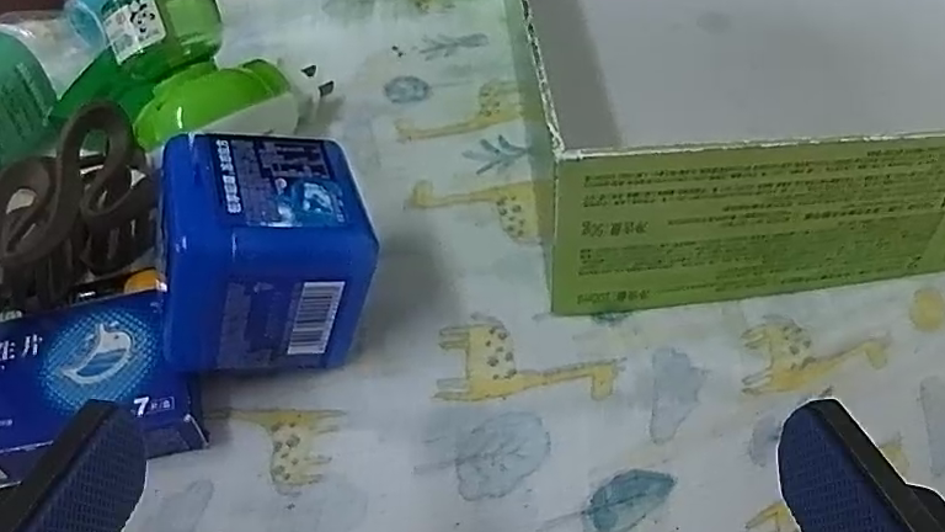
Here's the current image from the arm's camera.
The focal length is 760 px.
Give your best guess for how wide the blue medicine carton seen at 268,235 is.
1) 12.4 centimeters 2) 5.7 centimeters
2)

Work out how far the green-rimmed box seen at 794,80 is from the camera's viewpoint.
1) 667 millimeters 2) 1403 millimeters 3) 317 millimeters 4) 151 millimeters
3)

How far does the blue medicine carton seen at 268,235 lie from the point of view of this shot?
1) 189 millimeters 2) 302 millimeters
1)

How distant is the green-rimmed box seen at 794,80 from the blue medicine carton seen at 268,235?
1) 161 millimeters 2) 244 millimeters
2)

